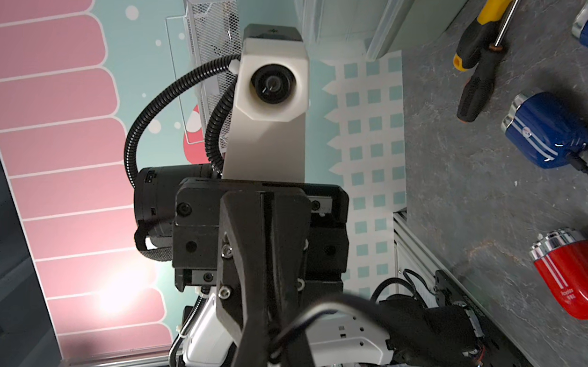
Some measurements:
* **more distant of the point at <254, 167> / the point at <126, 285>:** the point at <126, 285>
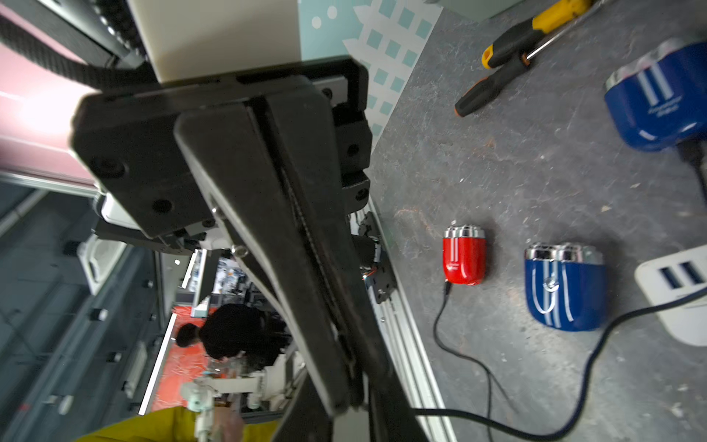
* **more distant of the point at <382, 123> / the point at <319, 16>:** the point at <382, 123>
